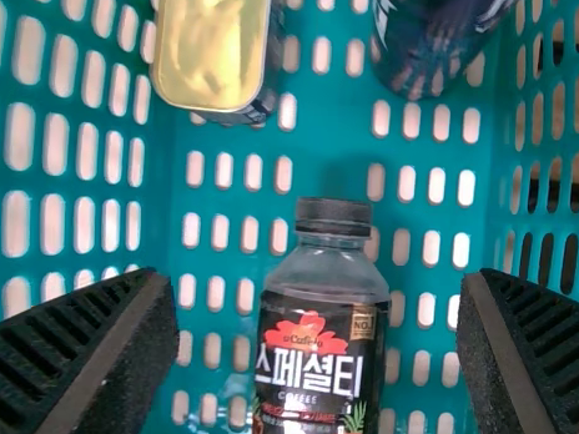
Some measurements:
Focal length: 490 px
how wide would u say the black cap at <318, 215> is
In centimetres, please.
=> approx. 1.6 cm
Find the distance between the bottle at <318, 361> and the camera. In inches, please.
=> approx. 8.9 in
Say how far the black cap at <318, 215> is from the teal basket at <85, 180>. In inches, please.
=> approx. 4.3 in
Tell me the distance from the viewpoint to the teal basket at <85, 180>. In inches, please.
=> approx. 8.9 in
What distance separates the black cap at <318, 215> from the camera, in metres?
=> approx. 0.239 m
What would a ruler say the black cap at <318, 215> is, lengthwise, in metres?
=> approx. 0.037 m
